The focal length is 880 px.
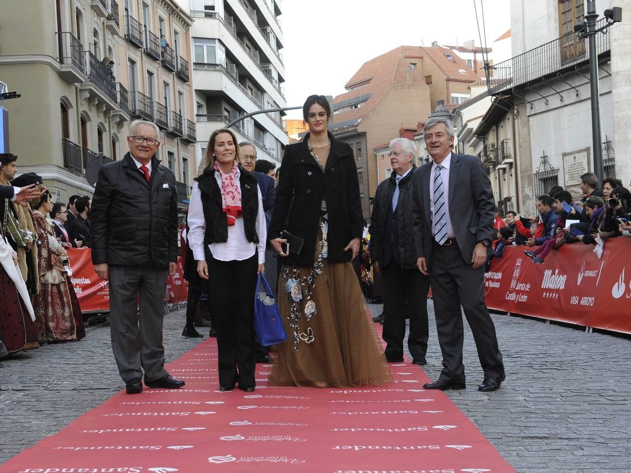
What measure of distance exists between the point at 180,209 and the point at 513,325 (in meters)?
29.7

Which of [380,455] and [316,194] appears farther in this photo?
[316,194]

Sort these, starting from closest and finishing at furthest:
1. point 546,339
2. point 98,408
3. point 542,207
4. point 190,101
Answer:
point 98,408
point 546,339
point 542,207
point 190,101

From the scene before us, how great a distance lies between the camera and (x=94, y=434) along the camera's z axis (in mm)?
5367

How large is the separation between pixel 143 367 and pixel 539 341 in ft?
18.2

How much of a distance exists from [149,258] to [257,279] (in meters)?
0.90

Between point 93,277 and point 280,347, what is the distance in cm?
826

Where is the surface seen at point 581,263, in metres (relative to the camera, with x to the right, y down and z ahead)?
(3.85, 0.39, 12.86)

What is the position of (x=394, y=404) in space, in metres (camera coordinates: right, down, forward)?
(0.56, 1.20, 6.31)

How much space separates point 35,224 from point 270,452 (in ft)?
25.0

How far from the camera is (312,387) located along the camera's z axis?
7.25 metres

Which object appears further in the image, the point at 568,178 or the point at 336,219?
the point at 568,178

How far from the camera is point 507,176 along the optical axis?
37.4m

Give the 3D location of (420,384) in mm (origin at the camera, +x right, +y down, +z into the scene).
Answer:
(867, 1222, 7295)

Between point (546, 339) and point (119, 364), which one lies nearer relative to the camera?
point (119, 364)

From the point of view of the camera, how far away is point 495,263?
17.6 meters

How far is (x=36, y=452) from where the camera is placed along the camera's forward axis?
487 cm

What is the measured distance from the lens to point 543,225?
1522cm

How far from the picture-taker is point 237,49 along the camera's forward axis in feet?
186

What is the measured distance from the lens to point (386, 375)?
733 cm

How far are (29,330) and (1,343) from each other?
1.15m

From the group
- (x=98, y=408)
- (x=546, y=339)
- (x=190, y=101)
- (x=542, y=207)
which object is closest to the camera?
(x=98, y=408)

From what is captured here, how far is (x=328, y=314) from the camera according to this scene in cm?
728
